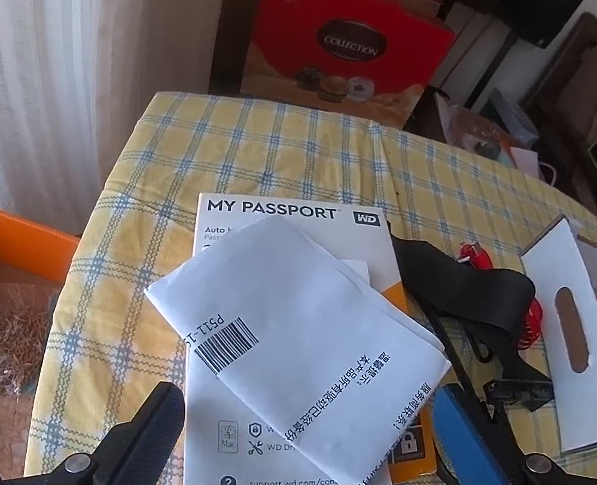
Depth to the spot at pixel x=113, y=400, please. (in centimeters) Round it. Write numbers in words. Fifteen centimetres.
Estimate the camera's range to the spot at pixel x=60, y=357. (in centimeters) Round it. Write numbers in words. Fifteen centimetres.
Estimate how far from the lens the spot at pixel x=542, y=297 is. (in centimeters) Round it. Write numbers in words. Twenty-five centimetres.
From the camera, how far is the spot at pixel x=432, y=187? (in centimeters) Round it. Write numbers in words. Thirty-one centimetres.
